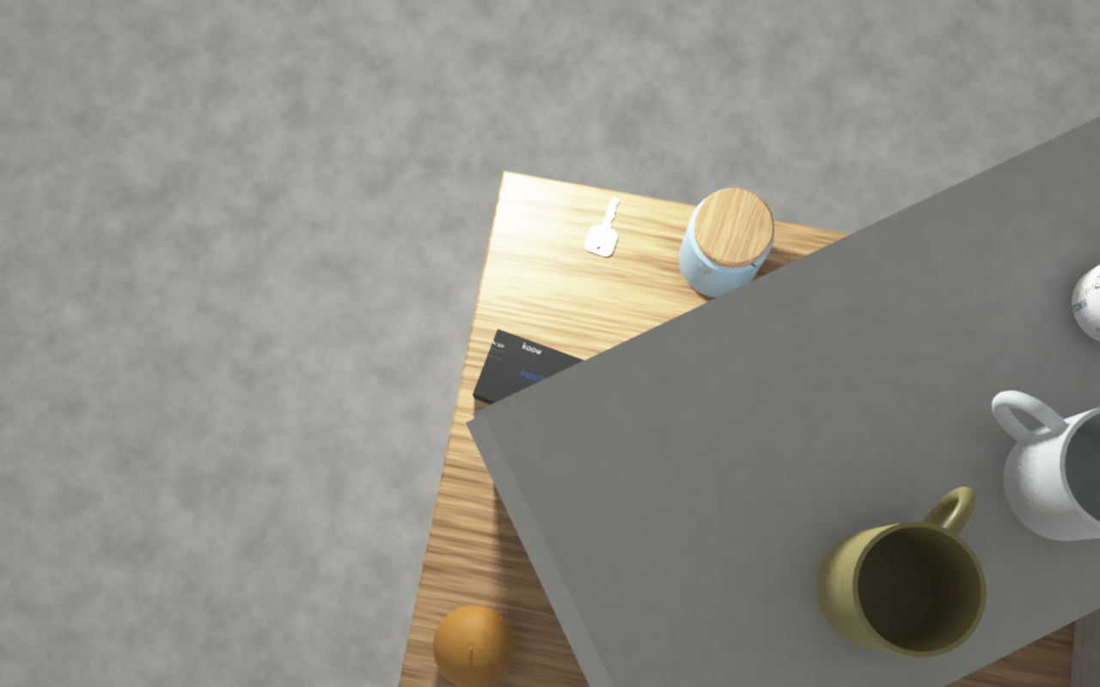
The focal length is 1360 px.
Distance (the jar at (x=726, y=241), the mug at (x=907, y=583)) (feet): 1.4
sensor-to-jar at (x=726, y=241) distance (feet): 3.9
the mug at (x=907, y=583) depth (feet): 2.8
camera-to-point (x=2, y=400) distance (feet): 7.1
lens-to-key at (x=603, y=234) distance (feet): 4.4
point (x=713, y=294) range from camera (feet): 4.3
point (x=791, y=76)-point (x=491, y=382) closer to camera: point (x=491, y=382)
